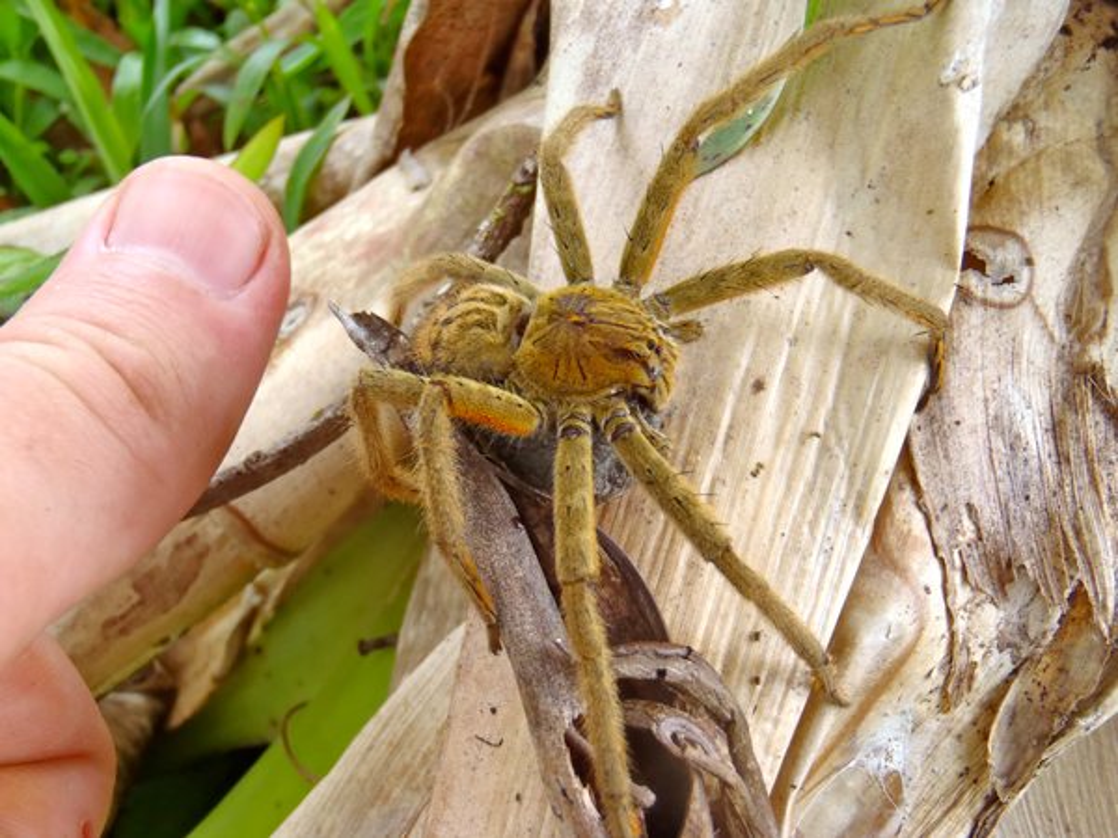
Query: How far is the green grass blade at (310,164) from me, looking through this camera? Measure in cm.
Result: 15.3 cm
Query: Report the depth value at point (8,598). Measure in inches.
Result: 3.2 in
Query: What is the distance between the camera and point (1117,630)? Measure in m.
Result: 0.101 m
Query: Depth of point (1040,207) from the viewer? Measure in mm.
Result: 110 mm
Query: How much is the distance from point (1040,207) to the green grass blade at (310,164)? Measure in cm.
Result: 10.2 cm
